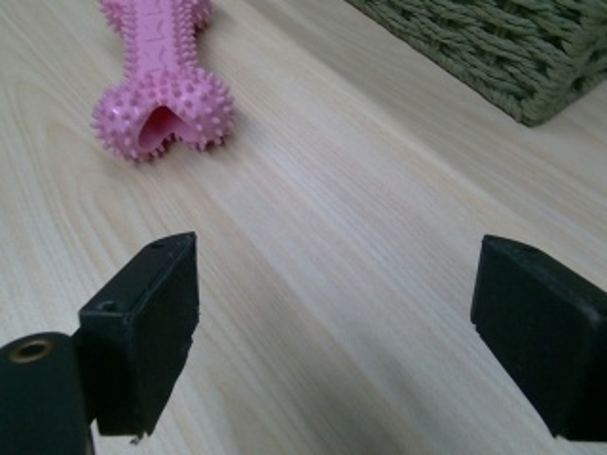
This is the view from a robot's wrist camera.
Of the surface at (490,245) and the surface at (281,160), the one nearer the lens is the surface at (490,245).
The surface at (169,372) lies at roughly 0.077 m from the camera.
In this photo, of the surface at (25,292) and the surface at (270,59), the one closer to the camera is the surface at (25,292).
